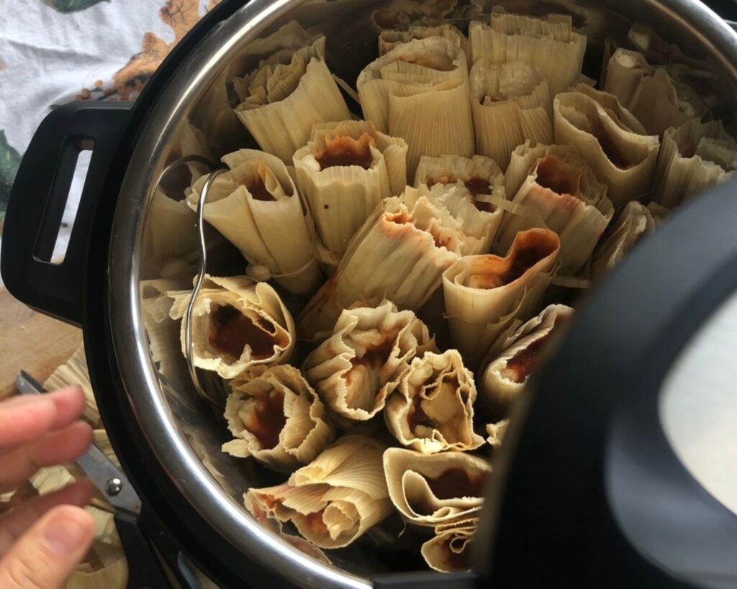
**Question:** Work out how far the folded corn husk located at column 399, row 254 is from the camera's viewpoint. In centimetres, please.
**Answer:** The distance from the camera to the folded corn husk located at column 399, row 254 is 39.7 cm.

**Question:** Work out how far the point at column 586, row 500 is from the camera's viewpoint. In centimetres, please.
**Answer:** The distance from the camera to the point at column 586, row 500 is 25.4 cm.

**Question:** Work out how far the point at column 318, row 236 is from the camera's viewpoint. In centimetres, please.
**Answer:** The distance from the camera to the point at column 318, row 236 is 42.7 cm.

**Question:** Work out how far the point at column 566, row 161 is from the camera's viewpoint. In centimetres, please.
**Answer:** The distance from the camera to the point at column 566, row 161 is 40.8 cm.

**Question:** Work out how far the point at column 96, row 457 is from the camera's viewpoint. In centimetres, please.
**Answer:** The distance from the camera to the point at column 96, row 457 is 46.1 cm.

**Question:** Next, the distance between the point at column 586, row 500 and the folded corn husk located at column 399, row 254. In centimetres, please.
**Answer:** The distance of the point at column 586, row 500 from the folded corn husk located at column 399, row 254 is about 16.2 cm.

